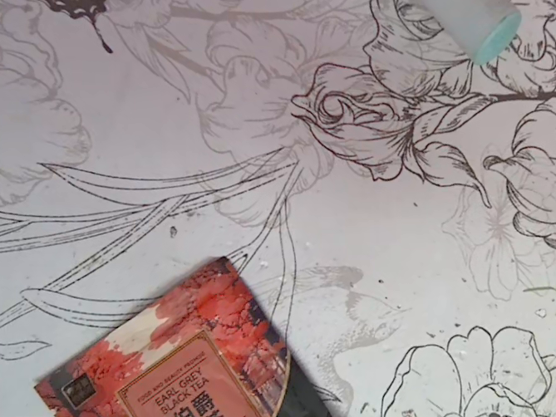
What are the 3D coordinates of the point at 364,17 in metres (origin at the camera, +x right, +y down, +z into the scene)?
(0.038, -0.076, 0.239)

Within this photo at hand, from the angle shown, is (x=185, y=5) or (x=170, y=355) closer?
(x=170, y=355)

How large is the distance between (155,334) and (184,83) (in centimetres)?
9.1

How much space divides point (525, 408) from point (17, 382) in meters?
0.19

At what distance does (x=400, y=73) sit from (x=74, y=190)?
13.3 centimetres

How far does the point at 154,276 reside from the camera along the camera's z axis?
23.1cm

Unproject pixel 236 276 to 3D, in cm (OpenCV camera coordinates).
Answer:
(-1.4, 2.5, 22.7)

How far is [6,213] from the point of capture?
0.775ft

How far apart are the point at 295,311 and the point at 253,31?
108mm

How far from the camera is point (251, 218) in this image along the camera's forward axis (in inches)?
9.13

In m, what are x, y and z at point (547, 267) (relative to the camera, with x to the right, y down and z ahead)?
(0.117, 0.024, 0.225)

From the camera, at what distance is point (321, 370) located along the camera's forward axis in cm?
22.5

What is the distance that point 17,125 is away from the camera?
0.785 feet

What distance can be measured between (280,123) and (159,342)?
91mm

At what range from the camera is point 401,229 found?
229 mm

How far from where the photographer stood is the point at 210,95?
0.24 meters

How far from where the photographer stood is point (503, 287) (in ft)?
0.74

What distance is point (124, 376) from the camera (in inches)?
8.79

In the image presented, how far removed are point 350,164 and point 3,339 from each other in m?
0.14
